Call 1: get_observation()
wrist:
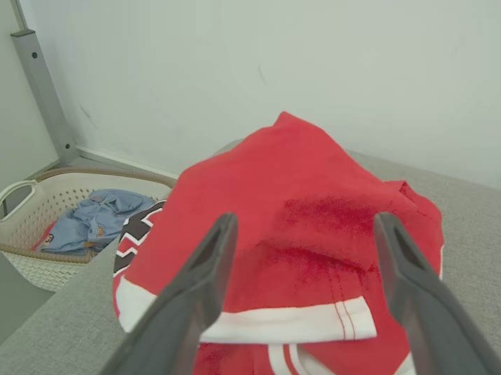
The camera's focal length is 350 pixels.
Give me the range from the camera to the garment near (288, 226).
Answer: 0.187 m.
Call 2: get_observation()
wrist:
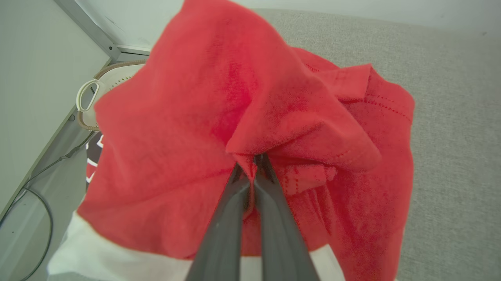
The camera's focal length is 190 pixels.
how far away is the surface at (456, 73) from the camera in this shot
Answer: 0.174 m.
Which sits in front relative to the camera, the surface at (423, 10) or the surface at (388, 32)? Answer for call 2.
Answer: The surface at (388, 32).
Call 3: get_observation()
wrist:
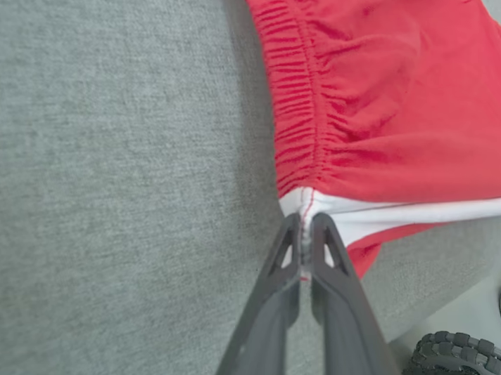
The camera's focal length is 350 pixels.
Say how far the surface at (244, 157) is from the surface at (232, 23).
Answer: 0.054 m.
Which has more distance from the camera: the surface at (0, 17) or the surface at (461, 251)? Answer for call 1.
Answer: The surface at (0, 17).
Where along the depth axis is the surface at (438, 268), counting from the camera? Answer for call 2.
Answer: 0.115 m.
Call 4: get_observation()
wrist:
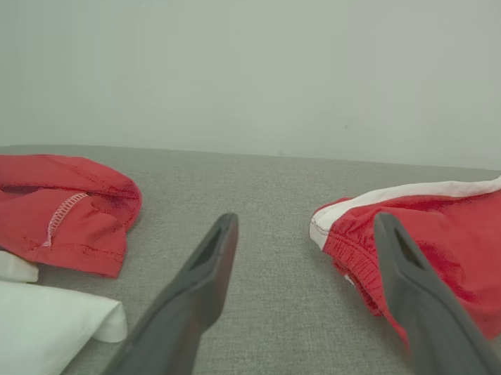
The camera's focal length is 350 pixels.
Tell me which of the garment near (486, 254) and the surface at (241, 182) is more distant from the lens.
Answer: The surface at (241, 182).
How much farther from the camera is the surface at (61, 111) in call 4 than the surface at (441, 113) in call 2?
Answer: 0.431 m.
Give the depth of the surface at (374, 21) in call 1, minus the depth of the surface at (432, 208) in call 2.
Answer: 0.354 m.
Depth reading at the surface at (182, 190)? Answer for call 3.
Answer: 0.108 m.
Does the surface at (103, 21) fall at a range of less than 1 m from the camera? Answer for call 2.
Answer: Yes.
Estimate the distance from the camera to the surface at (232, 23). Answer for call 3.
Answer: 0.133 m.
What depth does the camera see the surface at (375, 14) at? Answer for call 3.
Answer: 0.147 m.
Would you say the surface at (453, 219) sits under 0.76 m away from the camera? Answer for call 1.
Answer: Yes.
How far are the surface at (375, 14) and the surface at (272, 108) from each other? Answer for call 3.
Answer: 0.069 m.
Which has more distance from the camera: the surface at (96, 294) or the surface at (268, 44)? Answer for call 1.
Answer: The surface at (268, 44).
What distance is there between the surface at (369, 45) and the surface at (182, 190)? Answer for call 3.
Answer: 0.096 m.
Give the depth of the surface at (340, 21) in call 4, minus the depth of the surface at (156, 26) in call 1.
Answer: -0.134 m.
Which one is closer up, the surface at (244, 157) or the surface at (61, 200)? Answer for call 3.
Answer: The surface at (61, 200).
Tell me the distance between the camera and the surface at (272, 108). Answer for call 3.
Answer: 0.132 m.
